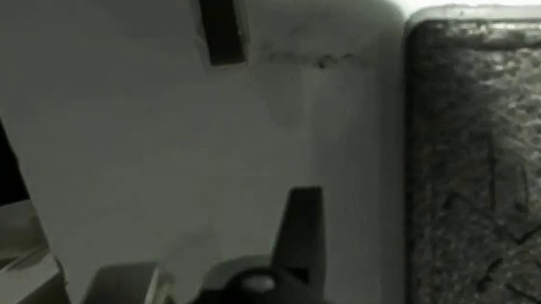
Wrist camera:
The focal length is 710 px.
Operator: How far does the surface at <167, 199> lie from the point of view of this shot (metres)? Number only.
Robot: 0.210
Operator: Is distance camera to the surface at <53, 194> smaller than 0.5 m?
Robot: Yes.
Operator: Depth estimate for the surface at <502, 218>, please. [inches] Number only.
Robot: 6.6
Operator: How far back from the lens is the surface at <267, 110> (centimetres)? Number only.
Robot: 19.8
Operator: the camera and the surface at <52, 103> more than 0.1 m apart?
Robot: Yes.
